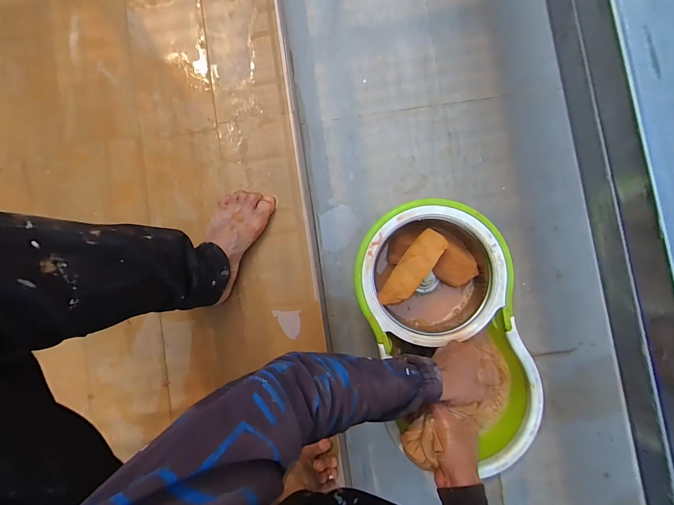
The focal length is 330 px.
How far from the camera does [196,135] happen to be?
63.6 centimetres

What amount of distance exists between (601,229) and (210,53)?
0.720 metres

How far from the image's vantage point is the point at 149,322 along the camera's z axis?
0.621 metres

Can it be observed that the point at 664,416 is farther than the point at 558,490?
No

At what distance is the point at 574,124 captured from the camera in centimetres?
43.4

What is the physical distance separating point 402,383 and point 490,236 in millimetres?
286

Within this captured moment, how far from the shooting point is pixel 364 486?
2.415ft

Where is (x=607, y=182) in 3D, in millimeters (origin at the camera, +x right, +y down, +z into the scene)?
(328, -85, 402)

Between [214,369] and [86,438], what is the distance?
0.999ft

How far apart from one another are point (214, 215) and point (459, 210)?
42.4cm

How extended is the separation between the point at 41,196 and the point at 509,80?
1010mm

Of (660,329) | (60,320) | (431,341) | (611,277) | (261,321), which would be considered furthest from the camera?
(261,321)

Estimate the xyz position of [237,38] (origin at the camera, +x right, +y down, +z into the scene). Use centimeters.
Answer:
(-19.5, -41.8, 64.7)

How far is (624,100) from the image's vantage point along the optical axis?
360 mm

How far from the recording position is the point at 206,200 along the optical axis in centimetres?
62.8

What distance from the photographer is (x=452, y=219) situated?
0.541 meters

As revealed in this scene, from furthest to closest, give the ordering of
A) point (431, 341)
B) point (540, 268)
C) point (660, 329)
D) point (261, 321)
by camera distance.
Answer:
point (540, 268)
point (261, 321)
point (431, 341)
point (660, 329)

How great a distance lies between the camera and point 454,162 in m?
0.778

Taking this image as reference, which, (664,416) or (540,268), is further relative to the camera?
(540,268)

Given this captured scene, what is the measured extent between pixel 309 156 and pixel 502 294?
0.506 meters

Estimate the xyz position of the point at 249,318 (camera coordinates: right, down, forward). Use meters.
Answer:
(-0.163, 0.122, 0.614)

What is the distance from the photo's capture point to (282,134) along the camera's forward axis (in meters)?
0.635

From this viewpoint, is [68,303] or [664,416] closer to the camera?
[68,303]
